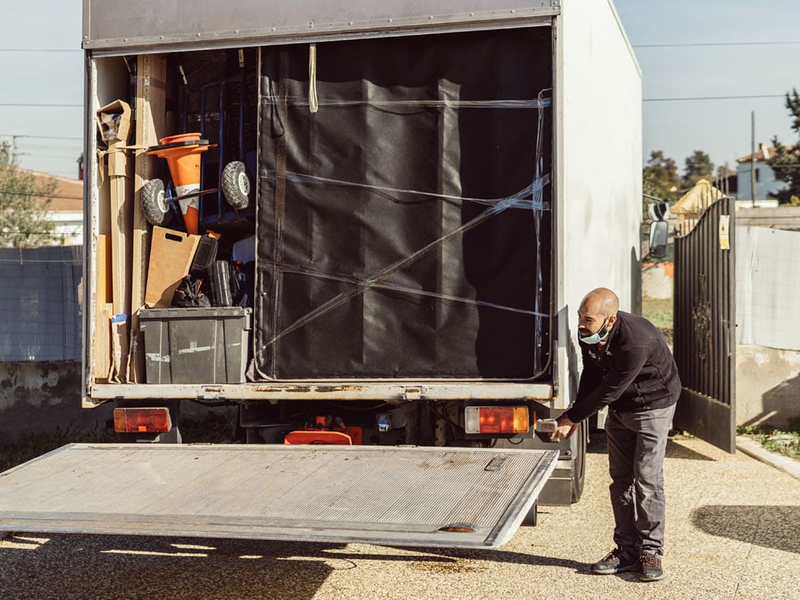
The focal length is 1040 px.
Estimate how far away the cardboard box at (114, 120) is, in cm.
644.5
